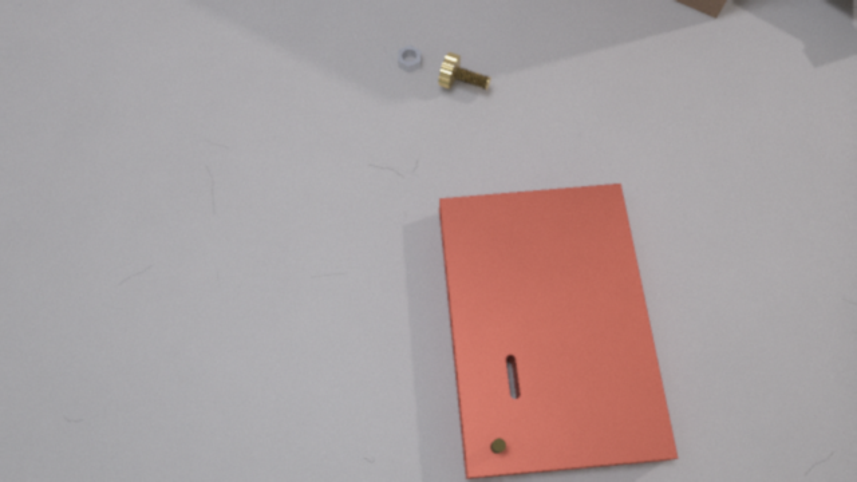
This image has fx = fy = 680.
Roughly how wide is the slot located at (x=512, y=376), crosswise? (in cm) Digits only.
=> 0.5
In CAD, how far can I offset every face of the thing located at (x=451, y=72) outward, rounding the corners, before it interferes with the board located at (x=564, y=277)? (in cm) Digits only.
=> 6.8
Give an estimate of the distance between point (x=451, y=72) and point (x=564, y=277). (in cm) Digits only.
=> 13.0
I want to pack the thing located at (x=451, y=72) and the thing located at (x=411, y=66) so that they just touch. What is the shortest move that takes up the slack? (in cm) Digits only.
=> 1.5
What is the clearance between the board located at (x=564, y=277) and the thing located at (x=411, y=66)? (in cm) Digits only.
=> 8.9
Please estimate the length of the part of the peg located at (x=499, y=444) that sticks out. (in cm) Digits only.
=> 1.5
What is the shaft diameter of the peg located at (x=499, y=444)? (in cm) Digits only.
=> 0.6
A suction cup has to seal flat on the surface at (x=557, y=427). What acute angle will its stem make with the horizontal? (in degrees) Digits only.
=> 90
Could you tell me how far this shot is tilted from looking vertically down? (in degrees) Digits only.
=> 21
